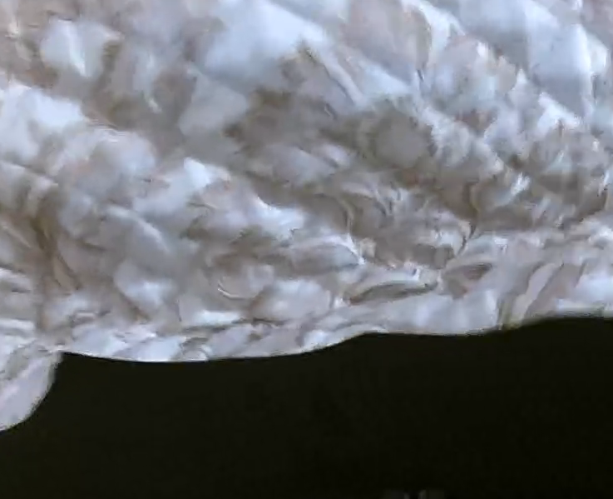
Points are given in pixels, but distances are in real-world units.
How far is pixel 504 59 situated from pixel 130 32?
145 millimetres

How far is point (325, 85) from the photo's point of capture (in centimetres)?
19.2

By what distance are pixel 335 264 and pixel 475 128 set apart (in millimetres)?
85

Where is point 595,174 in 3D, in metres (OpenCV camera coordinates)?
(0.128, -0.040, 0.207)

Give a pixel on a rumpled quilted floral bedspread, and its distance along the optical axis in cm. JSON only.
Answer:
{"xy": [377, 89], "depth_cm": 19.3}

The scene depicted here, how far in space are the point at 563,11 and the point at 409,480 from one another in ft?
0.613

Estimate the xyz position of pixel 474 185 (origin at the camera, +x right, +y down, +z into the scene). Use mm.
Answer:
(71, -29, 213)

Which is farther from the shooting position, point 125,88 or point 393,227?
point 393,227

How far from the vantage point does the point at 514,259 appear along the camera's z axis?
0.225 metres

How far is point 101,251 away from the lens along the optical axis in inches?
9.02

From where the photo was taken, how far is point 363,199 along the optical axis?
0.217 meters

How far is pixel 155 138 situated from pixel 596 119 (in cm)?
18.4

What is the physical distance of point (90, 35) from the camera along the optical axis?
7.07 inches

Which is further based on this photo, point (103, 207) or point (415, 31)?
point (103, 207)

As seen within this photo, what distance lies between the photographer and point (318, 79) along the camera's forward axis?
0.190m

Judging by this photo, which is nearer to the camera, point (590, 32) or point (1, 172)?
point (590, 32)

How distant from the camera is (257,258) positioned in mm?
230

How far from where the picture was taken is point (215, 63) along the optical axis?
0.187 metres

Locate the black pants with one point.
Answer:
(501, 431)
